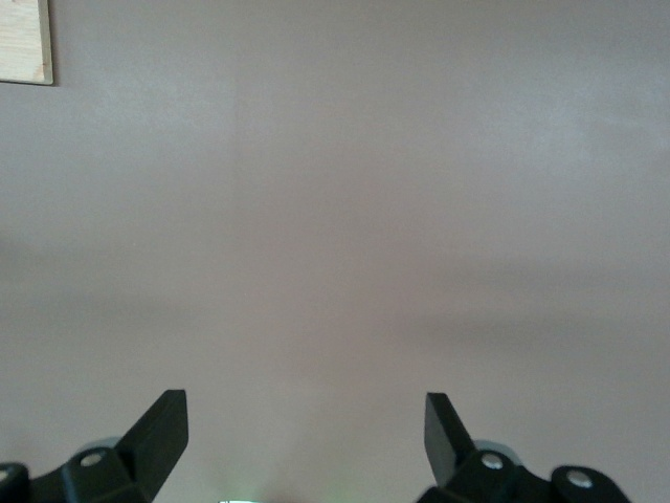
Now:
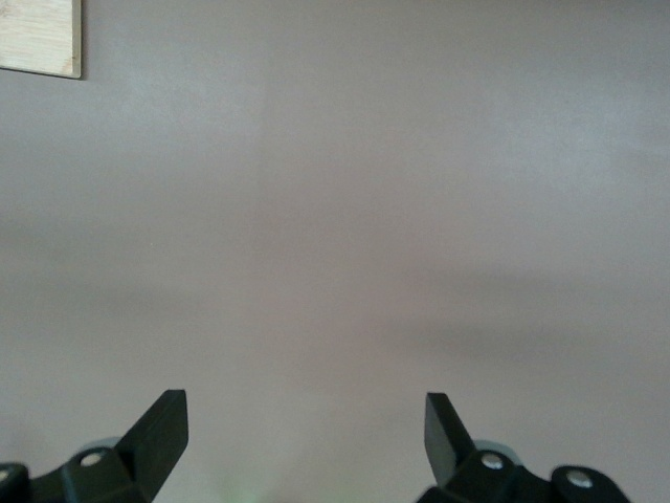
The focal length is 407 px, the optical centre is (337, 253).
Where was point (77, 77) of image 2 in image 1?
[50, 83]
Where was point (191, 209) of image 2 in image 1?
[170, 207]
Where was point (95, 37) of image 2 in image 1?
[65, 42]
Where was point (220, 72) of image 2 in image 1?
[189, 71]
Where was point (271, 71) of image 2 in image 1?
[240, 67]
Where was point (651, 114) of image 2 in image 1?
[622, 87]
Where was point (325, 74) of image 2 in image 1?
[293, 67]
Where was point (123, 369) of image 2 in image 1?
[114, 369]
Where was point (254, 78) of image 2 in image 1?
[224, 74]
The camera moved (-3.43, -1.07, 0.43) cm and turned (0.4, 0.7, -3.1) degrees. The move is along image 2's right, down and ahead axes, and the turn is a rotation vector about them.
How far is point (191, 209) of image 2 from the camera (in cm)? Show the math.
Match in image 1: (170, 207)
Lens distortion: small
Corrected for the turn = (170, 207) rotated by (-0.4, -0.7, 3.1) degrees = (167, 201)
Shift in x = 167 - 191 = -24 px
Pixels from centre = 167 - 337 = -170 px
Depth = (focal length * move right - pixels from centre * move ahead) / shift = (407 * (-3.43) - (-170) * 0.43) / (-24) = (-1396.01 - (-73.1)) / (-24) = -1322.91 / (-24) = 55.1 cm
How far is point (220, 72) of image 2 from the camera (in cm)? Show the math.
Match in image 1: (189, 71)
Lens distortion: small
Corrected for the turn = (189, 71) rotated by (-0.4, -0.7, 3.1) degrees = (194, 66)
Shift in x = 194 - 220 = -26 px
Pixels from centre = 194 - 337 = -143 px
Depth = (focal length * move right - pixels from centre * move ahead) / shift = (407 * (-3.43) - (-143) * 0.43) / (-26) = (-1396.01 - (-61.49)) / (-26) = -1334.52 / (-26) = 51.3 cm
